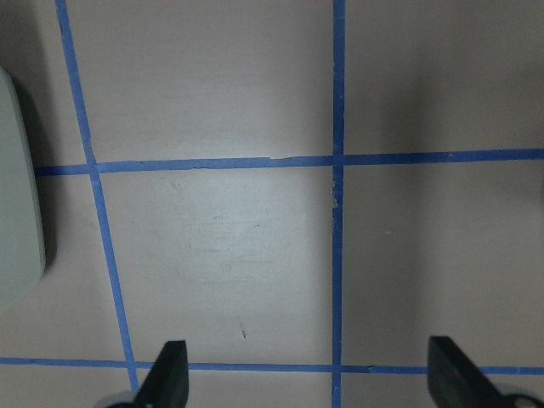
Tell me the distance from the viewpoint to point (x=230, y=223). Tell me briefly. Around 39.5 centimetres.
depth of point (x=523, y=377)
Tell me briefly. It's roughly 42.6 centimetres from the lens.
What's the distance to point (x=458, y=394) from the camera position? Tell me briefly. It's roughly 12.0 centimetres from the lens.
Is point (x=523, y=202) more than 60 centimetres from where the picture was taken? nope
